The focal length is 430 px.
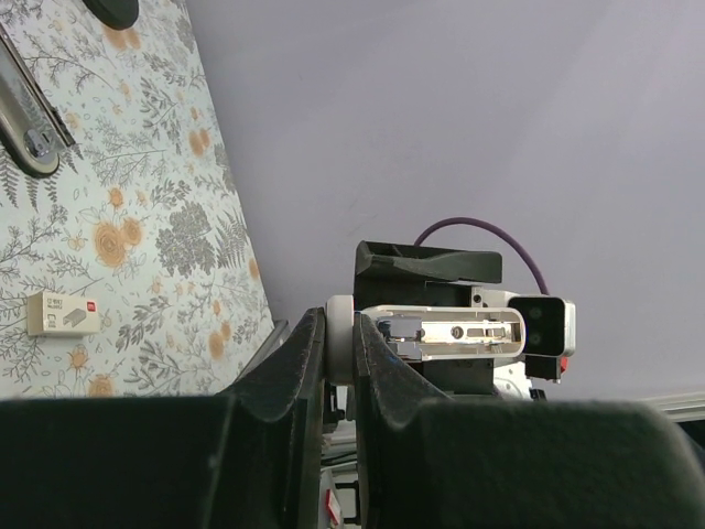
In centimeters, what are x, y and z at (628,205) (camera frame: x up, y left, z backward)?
(10.8, -48.9, -73.5)

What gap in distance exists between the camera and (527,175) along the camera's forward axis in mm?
747

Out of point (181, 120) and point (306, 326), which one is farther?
point (181, 120)

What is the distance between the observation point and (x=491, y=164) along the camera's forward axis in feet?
2.47

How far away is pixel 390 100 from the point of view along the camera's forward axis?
2.471 ft

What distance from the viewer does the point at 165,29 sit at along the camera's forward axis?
625 mm

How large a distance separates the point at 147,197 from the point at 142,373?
0.20m

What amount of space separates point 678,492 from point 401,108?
0.79 metres

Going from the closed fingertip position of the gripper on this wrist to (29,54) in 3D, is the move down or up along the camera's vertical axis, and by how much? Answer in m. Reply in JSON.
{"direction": "up", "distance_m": 0.204}

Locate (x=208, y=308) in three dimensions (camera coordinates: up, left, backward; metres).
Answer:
(-0.054, 0.187, -0.596)

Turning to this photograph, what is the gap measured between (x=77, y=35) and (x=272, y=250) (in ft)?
1.55

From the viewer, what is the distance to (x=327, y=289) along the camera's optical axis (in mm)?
853

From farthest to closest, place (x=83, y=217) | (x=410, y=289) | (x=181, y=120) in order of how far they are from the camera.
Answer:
(x=181, y=120) > (x=83, y=217) > (x=410, y=289)

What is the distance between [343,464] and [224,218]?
0.56 meters

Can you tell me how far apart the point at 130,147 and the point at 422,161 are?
0.48 metres

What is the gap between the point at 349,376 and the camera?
128 mm

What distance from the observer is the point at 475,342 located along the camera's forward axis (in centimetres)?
18.0

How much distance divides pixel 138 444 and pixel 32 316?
363 mm

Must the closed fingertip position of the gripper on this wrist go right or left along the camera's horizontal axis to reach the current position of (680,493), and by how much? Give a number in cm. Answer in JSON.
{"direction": "right", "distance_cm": 2.4}

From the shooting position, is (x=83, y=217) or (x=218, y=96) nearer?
(x=83, y=217)

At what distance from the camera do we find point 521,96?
0.72 metres

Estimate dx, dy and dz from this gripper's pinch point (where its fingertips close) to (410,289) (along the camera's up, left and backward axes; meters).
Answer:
(0.004, -0.047, -0.148)

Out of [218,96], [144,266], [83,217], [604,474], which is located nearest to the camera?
[604,474]

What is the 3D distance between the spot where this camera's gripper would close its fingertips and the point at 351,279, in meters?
0.69

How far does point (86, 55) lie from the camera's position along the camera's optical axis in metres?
0.45

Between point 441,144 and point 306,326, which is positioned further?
point 441,144

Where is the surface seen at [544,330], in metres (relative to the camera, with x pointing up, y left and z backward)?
(-0.043, -0.139, -0.298)
